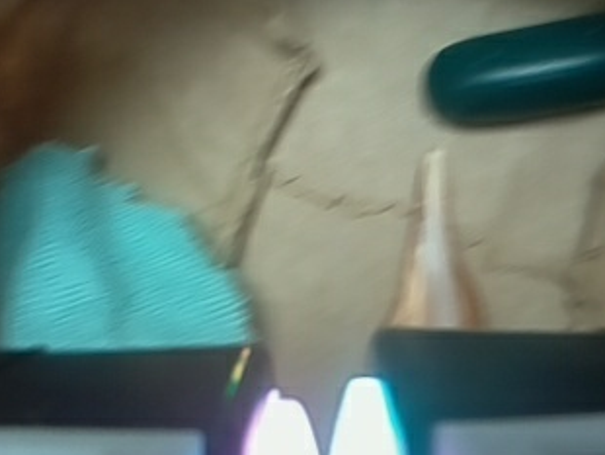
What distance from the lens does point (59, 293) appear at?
16.9cm

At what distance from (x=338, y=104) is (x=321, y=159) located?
1.8 cm

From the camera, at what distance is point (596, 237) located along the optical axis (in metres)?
0.183

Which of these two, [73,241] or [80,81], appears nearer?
[73,241]

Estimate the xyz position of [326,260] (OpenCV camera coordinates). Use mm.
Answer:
(8, 10, 202)

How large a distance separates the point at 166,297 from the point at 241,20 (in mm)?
89

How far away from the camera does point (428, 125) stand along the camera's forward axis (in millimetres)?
198

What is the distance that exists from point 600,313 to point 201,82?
0.456ft

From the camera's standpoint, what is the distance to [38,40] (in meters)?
0.213

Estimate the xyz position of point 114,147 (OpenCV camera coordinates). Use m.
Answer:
(-0.063, -0.026, 0.211)

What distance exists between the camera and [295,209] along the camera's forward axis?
20.4 centimetres

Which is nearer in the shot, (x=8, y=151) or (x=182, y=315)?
(x=182, y=315)

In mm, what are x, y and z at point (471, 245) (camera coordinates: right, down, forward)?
(51, 6, 197)

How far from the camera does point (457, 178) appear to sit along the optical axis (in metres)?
0.197

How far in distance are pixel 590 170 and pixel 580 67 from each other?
0.034 metres

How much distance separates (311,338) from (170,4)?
11.7cm

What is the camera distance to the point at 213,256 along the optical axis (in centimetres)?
20.1

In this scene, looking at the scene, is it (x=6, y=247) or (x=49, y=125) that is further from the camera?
(x=49, y=125)

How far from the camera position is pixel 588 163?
18.9 cm

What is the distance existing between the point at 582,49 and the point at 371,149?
0.067 m

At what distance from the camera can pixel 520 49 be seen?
173 millimetres
